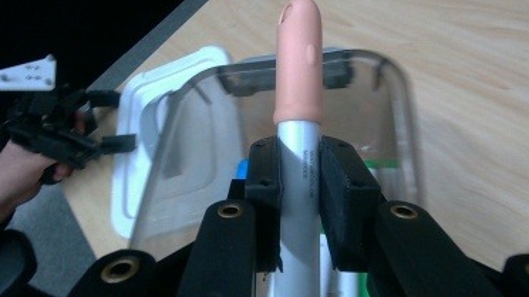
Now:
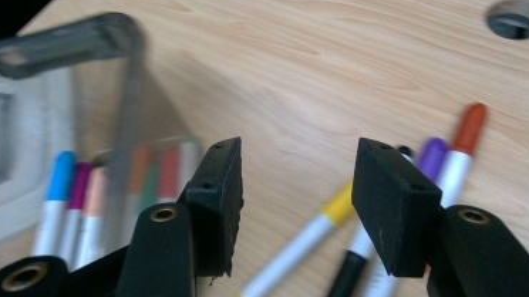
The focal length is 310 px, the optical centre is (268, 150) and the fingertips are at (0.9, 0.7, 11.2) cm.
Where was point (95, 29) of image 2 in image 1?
[343, 63]
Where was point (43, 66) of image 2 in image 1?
[266, 87]
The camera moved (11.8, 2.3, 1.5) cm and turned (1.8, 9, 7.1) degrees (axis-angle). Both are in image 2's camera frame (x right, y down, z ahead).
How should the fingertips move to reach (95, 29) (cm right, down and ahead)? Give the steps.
Match in image 1: (343, 63)
Lens distortion: small
Without the rotation = (343, 63) rotated by (-1.8, -9, -7.1) degrees = (282, 70)
Parallax in x = 282 - 95 = 187 px
Pixels from centre = 282 - 268 = 14 px
Depth = (focal length * move right - pixels from centre * move ahead) / parallax = (310 * 11.8 - 14 * 1.5) / 187 = (3658 - 21) / 187 = 3637 / 187 = 19.4 cm
Right of the camera = (x - centre x) * depth / focal length = (95 - 268) * 19.4 / 310 = -10.8 cm
Down from the camera = (y - centre y) * depth / focal length = (29 - 150) * 19.4 / 310 = -7.6 cm
From the fingertips = (right, down, depth) - fingertips = (-10.8, -7.6, 19.4) - (0.9, 0.7, 11.2) = (-11.7, -8.3, 8.2) cm
Between the fingers? no
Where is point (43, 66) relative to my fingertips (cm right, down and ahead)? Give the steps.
Match in image 1: (266, 87)
Lens distortion: small
Without the rotation = (266, 87) rotated by (-1.8, -9, -7.1) degrees = (210, 100)
Parallax in x = 210 - 43 = 167 px
Pixels from centre = 210 - 268 = -58 px
Depth = (focal length * move right - pixels from centre * move ahead) / parallax = (310 * 11.8 - (-58) * 1.5) / 167 = (3658 - (-87)) / 167 = 3745 / 167 = 22.4 cm
Right of the camera: about -16.4 cm
Down from the camera: about -6.2 cm
From the fingertips = (right, down, depth) - fingertips = (-16.4, -6.2, 22.4) - (0.9, 0.7, 11.2) = (-17.3, -6.9, 11.2) cm
Between the fingers? no
